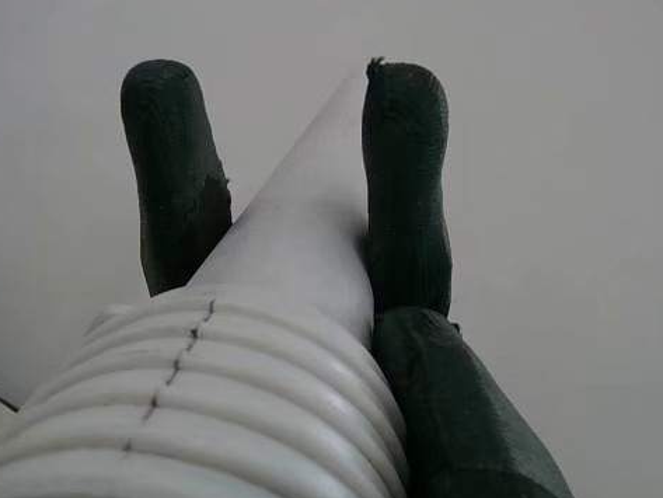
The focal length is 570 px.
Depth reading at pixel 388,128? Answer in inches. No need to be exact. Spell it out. Three inches
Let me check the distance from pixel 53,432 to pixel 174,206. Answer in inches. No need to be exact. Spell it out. Two inches
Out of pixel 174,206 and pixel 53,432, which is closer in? Pixel 53,432
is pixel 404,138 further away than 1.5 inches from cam Yes
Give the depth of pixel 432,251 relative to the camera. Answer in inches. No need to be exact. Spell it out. Four inches
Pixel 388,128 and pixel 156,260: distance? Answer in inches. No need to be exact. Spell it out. Two inches
